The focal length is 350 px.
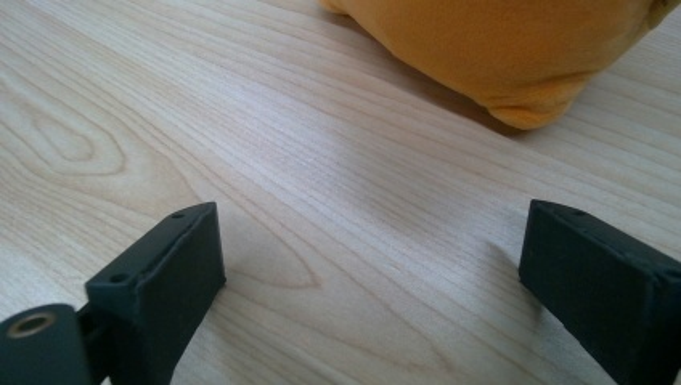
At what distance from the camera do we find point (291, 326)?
3.73 inches

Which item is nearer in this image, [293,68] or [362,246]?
[362,246]

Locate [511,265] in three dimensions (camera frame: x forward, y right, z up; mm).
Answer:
(103, 51, -21)

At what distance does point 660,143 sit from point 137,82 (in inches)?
7.79

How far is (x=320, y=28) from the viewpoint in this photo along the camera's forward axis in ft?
0.502

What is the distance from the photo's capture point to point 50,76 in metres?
0.139

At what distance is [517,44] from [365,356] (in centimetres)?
9.3

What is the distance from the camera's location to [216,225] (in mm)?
85

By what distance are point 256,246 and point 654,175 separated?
0.135 meters

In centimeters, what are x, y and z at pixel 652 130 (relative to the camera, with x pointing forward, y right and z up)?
(12.7, 11.5, 2.3)

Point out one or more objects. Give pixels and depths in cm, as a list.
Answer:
- plush (498, 48): 9.6 cm

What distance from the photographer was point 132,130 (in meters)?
0.126

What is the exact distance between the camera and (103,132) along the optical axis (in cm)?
12.6

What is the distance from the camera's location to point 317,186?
11.5cm

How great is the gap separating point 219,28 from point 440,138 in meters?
0.108

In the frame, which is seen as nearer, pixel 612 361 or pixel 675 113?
pixel 612 361

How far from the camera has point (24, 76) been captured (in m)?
0.139

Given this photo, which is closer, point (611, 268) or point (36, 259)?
point (611, 268)
